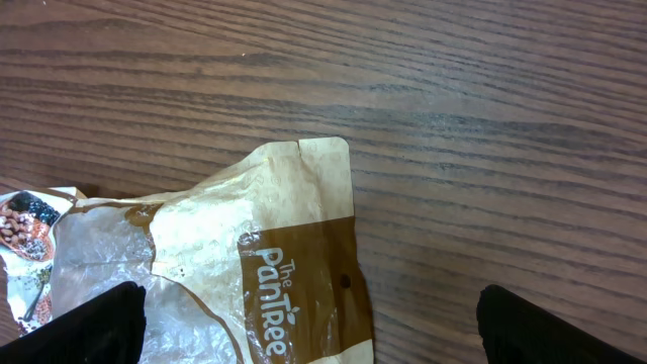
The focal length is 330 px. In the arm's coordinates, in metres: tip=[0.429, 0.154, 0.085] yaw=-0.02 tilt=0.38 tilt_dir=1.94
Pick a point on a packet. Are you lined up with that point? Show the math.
Packet: at (237, 248)
Spot straight below the gripper: (343, 233)
Gap right in the picture ≈ -0.049 m
Gap up in the picture ≈ -0.004 m
Picture right, in the arm's axes = (cos(yaw), sin(yaw)) = (cos(-0.02), sin(-0.02)) = (1.000, -0.020)
Picture up, in the arm's axes = (-sin(yaw), cos(yaw)) = (0.020, 1.000)
Move = gap right * picture right + gap up * picture up = -0.049 * (1.000, -0.020) + (-0.004) * (0.020, 1.000) = (-0.049, -0.003) m
Target = tip + move = (0.429, 0.154) + (-0.049, -0.003) = (0.380, 0.151) m
Distance to move = sqrt((-0.049)^2 + (-0.003)^2) = 0.049 m
Lined up (within 0.02 m)? 0.049 >= 0.02, so no
